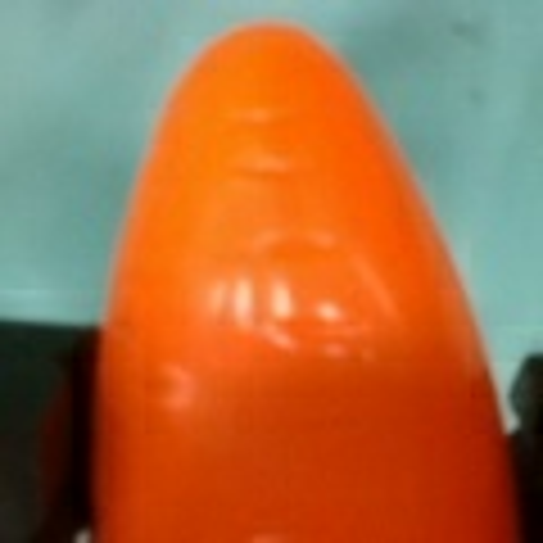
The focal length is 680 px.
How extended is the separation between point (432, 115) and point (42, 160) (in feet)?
0.226

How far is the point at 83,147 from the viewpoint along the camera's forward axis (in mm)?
122

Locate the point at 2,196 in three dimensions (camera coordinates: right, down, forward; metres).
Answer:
(-0.050, -0.017, 0.119)

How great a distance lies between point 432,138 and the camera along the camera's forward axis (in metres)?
0.125

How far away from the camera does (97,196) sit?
0.414 ft

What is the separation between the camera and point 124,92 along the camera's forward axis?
0.120m

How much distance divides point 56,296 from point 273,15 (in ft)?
0.209

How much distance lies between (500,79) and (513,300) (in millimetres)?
40

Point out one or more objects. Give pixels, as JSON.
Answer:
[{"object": "smooth orange carrot", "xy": [296, 305]}]

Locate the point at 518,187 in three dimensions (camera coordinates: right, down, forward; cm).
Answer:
(4.1, -1.9, 12.5)

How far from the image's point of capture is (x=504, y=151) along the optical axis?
0.405ft

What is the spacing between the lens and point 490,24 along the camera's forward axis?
115 millimetres

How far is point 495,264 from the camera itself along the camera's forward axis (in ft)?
0.427

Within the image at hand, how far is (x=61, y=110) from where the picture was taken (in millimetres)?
118
